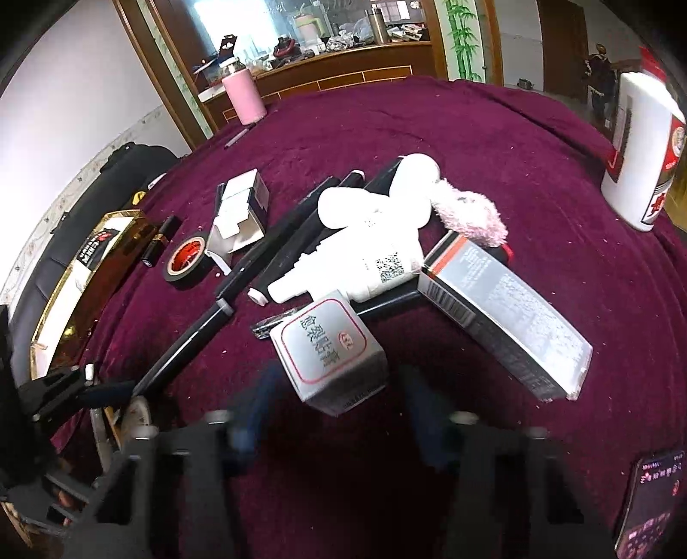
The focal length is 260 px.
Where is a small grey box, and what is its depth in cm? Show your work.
Location: (326, 344)
Endpoints: (290, 382), (370, 331)
Apparent size = √((370 − 290)² + (382 − 331)²) = 95 px
Actual size ≈ 3.5 cm
Distance from the camera = focal length × actual size ÷ apparent size = 260 × 3.5 ÷ 95 = 9.6 cm
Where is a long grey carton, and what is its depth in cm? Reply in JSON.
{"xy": [503, 318], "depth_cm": 9.5}
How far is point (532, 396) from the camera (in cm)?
10.1
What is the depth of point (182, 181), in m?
0.397
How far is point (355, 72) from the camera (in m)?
0.798
